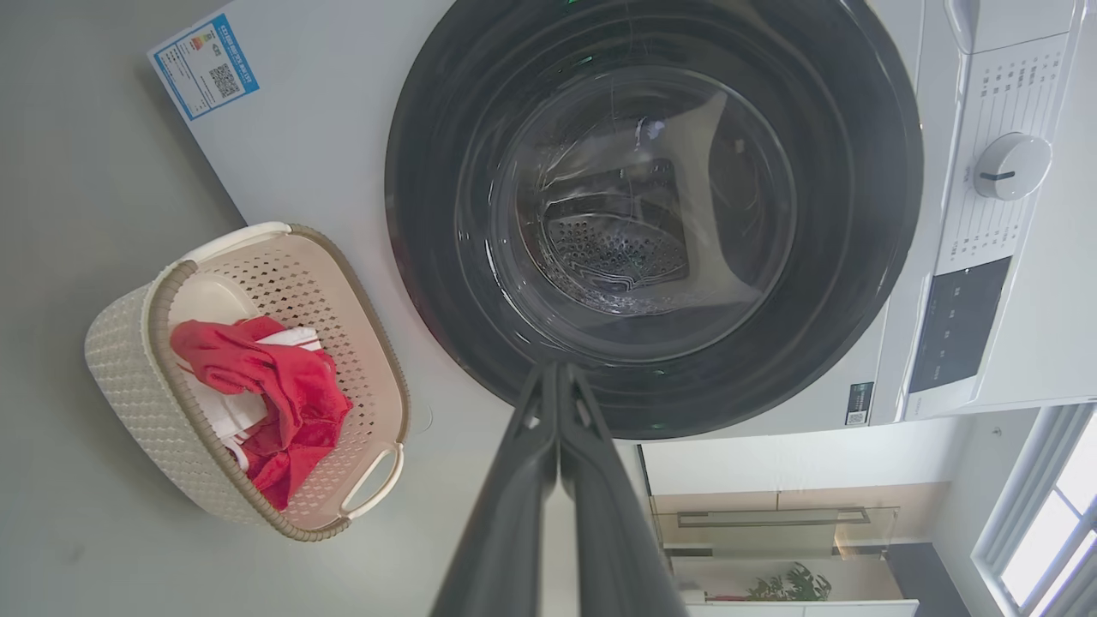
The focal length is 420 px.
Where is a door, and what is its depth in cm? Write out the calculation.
Location: (428, 213)
Edges: (387, 219), (917, 219)
Apparent span = 917 − 387 = 530 px
Actual span ≈ 44.6 cm
Distance from the camera = focal length × actual span / apparent span = 420 × 44.6 / 530 = 35.3 cm
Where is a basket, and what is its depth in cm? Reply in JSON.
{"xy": [128, 361], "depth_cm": 27.3}
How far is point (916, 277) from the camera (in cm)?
35.9
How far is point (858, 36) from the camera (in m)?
0.278
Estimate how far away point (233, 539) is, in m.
0.418
